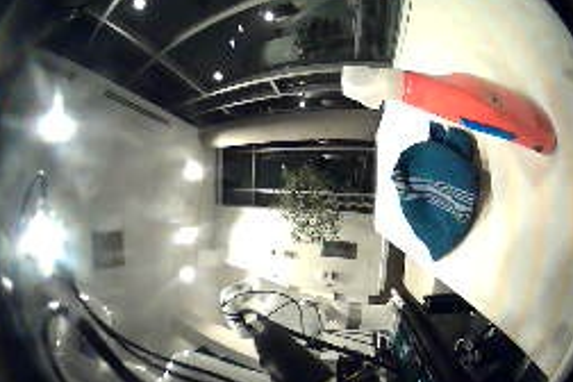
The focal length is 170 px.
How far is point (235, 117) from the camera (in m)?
3.56
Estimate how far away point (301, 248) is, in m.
3.39
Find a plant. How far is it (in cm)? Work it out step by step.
Location: (308, 201)
Opposite edges: (281, 209), (337, 200)
Span in pixels = √((337 - 281)² + (209 - 200)²) = 57 px
Real span ≈ 90.0 cm
Distance from the camera = focal length × real span / span in pixels = 170 × 90.0 / 57 = 268.4 cm
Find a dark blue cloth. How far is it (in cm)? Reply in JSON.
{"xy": [437, 171], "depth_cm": 28.0}
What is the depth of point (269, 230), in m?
3.61
